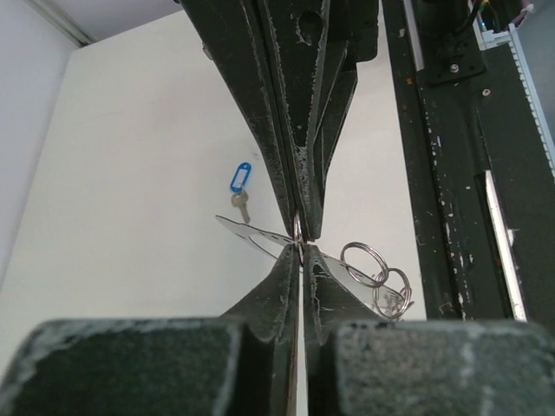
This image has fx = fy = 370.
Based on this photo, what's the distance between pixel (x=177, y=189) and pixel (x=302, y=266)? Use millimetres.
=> About 511 millimetres, straight-line.
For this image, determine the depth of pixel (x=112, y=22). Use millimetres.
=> Roughly 886 millimetres.
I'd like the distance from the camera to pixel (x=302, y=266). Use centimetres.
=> Roughly 12 centimetres.
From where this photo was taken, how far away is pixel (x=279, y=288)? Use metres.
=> That's 0.10 metres.
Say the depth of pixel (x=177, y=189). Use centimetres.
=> Pixel (x=177, y=189) sits about 60 centimetres away.
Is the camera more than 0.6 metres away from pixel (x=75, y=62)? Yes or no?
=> Yes.
